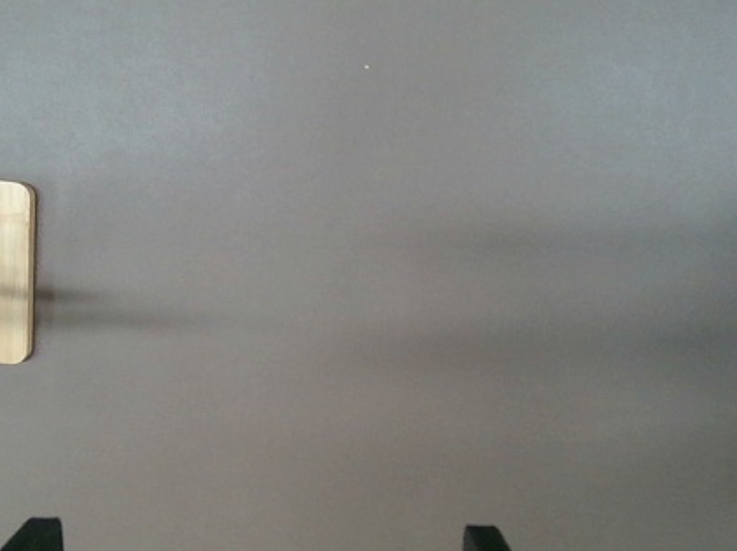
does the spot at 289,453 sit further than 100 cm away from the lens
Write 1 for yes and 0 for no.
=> 0
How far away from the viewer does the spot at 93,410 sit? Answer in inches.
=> 23.5 in
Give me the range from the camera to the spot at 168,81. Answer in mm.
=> 556 mm
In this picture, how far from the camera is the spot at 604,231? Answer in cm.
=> 61.0 cm
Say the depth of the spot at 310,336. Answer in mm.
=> 602 mm
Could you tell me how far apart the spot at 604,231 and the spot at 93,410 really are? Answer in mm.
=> 483 mm
